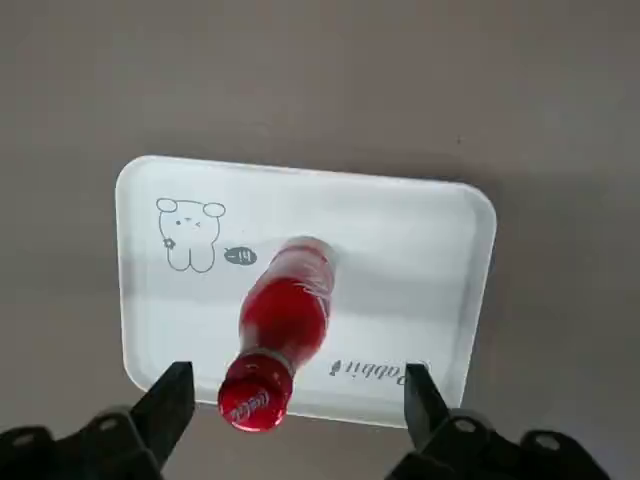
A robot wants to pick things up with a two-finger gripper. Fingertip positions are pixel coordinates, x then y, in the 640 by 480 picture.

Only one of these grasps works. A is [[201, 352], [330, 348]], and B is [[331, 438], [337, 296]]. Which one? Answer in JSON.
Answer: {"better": "A", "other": "misses"}

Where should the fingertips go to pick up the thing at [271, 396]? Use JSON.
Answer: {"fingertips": [[219, 355], [314, 361]]}

